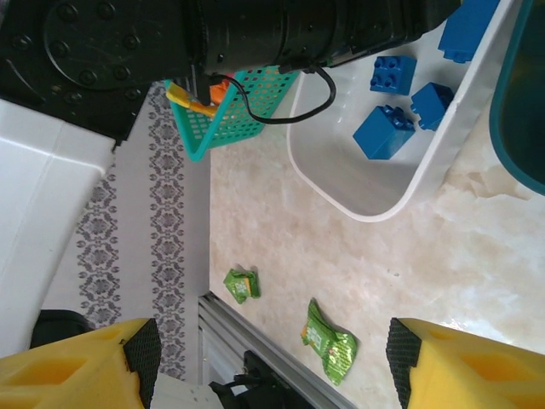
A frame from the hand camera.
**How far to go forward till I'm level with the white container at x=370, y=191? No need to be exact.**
approximately 24 centimetres

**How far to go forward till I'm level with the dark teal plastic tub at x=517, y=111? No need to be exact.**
approximately 14 centimetres

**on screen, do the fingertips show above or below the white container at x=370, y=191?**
below

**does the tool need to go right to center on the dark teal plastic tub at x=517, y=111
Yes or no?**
yes

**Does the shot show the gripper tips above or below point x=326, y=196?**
below

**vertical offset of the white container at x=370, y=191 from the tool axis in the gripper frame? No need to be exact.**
6 centimetres down

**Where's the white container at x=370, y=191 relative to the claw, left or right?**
right

